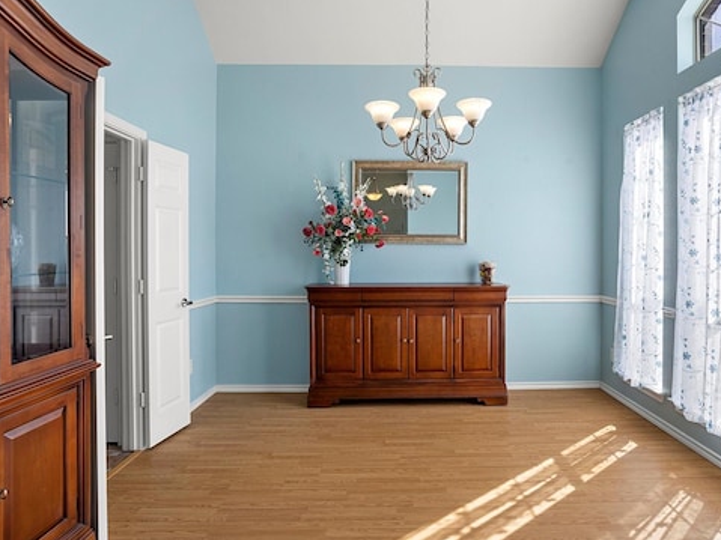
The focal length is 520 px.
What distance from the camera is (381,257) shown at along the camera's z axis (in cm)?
492

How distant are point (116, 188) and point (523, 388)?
12.6ft

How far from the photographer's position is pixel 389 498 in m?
2.80

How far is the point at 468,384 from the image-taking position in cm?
441

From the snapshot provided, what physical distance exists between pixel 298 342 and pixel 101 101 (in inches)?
122

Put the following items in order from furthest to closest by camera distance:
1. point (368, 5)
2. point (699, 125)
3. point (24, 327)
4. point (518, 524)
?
point (368, 5) > point (699, 125) > point (518, 524) > point (24, 327)

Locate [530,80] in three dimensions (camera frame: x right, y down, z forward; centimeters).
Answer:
(163, -182, 478)

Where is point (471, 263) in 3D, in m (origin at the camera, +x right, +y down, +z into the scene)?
(1.08, -0.06, 4.89)

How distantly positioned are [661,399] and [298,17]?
169 inches

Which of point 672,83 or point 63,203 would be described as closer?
point 63,203

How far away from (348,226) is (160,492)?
2.47 meters

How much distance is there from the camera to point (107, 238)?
11.9ft

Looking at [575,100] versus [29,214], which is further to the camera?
[575,100]

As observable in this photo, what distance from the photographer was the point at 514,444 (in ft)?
11.5

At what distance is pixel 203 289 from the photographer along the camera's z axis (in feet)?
15.5

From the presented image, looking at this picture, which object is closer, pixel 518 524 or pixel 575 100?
pixel 518 524

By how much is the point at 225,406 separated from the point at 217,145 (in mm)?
2395

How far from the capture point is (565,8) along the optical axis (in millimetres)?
4328

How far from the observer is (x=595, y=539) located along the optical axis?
7.59ft

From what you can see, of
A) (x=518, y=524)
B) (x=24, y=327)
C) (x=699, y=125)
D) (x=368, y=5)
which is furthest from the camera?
(x=368, y=5)

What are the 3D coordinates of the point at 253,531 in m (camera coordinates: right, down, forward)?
(-0.50, 1.24, 2.53)

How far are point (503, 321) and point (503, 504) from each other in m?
1.98

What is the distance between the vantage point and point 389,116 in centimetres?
293
